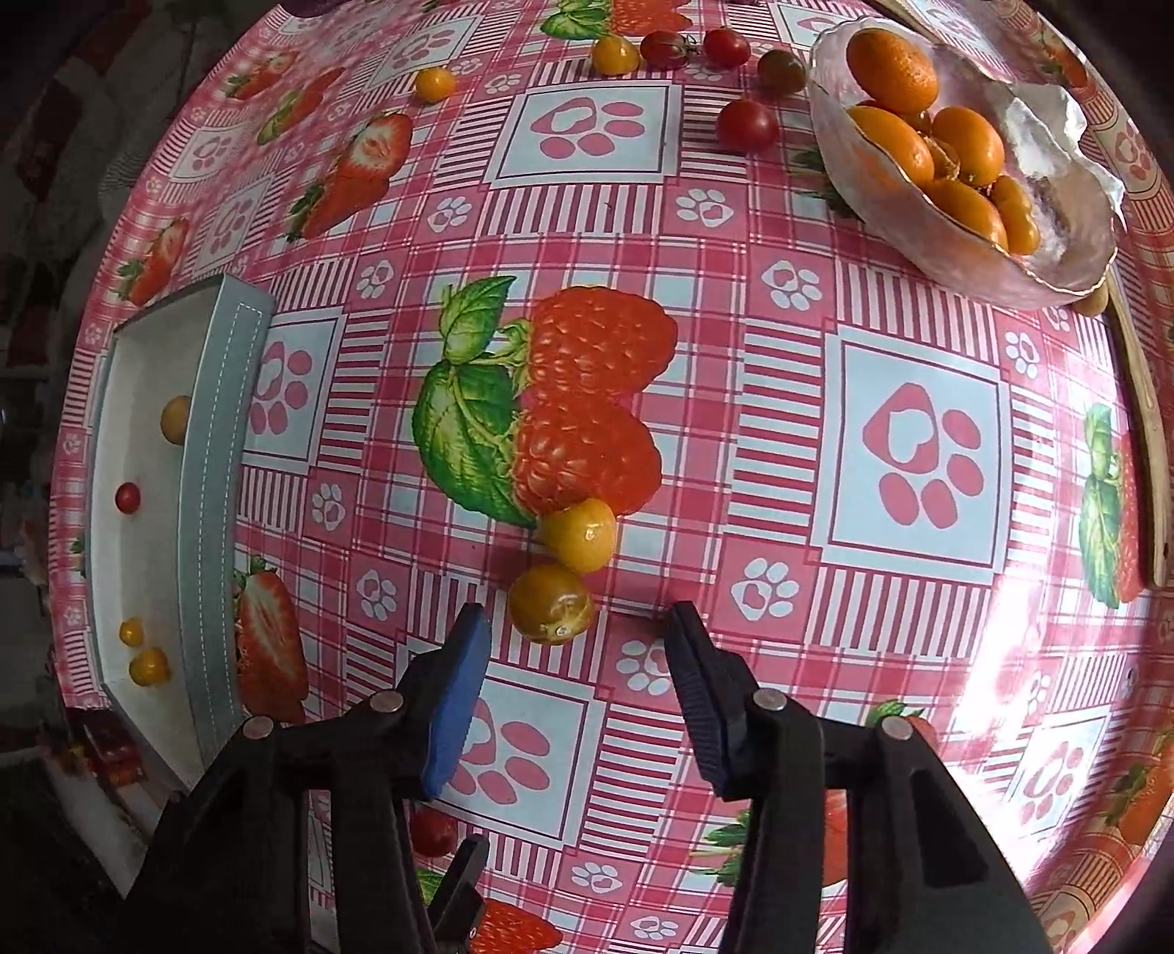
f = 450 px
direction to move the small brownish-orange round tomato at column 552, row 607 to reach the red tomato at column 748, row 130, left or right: right
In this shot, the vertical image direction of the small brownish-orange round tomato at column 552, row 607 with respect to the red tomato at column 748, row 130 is down.
